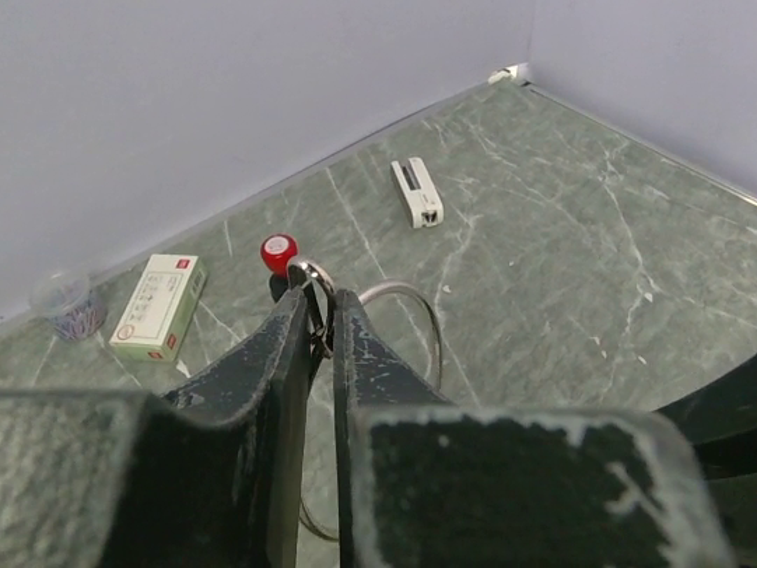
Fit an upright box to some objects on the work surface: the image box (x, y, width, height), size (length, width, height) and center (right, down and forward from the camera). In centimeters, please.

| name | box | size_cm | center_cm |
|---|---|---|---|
| white green box | [109, 255, 98, 107] | [11.2, 6.1, 3.9] | [-21.7, 2.9, 55.3] |
| clear plastic cup | [29, 271, 77, 69] | [5.5, 5.2, 5.2] | [-31.6, 2.7, 55.5] |
| white plastic device | [390, 157, 54, 71] | [9.2, 4.1, 2.8] | [4.4, -10.4, 64.5] |

